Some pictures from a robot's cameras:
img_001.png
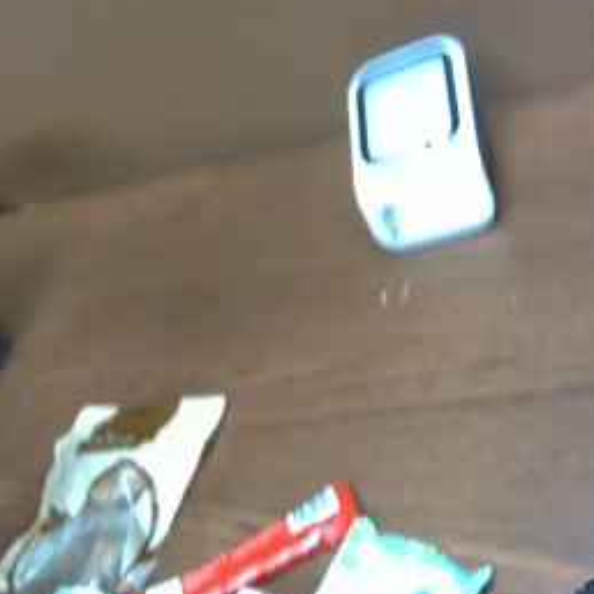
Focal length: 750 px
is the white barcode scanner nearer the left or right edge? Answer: right
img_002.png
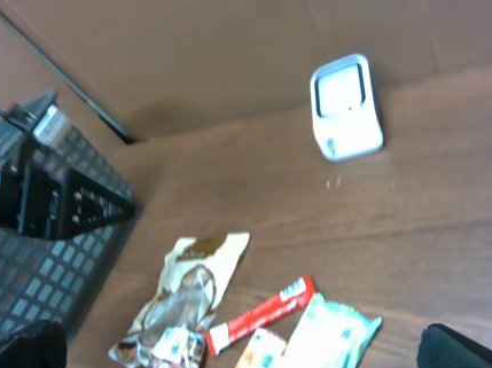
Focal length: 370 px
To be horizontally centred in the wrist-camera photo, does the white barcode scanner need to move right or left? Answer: left
